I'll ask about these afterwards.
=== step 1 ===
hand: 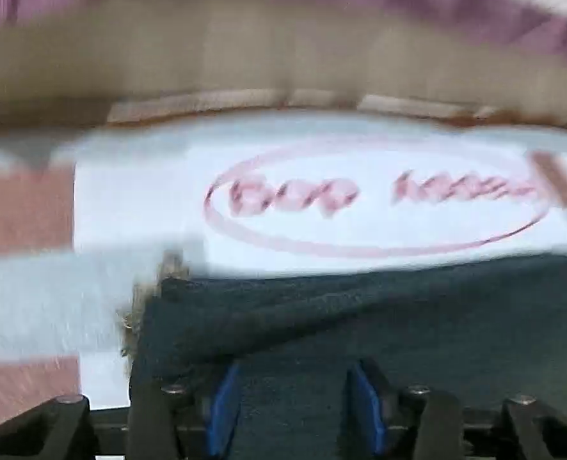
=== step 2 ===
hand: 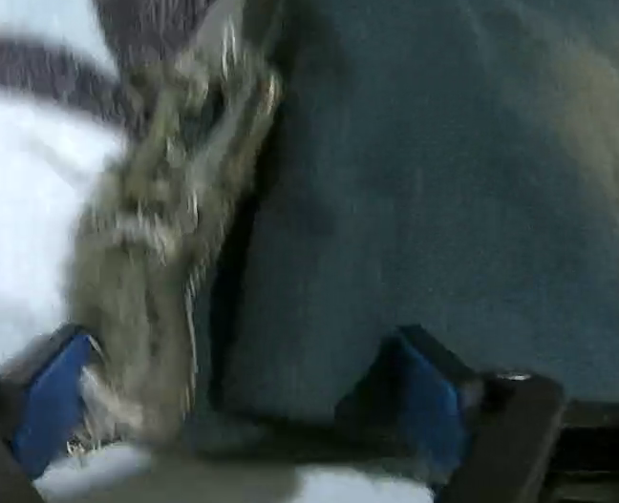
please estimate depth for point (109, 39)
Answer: Close to 0.184 m.
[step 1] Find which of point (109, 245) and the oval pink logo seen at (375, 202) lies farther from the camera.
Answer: The oval pink logo seen at (375, 202) is the farther one.
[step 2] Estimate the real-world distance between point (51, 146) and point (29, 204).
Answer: My estimate is 0.016 m.
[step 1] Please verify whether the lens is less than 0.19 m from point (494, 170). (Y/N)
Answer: N
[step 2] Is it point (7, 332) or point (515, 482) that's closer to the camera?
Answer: Should be point (515, 482).
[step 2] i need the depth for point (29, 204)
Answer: Point (29, 204) sits about 0.163 m away.
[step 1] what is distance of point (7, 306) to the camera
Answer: It's roughly 0.215 m from the lens.
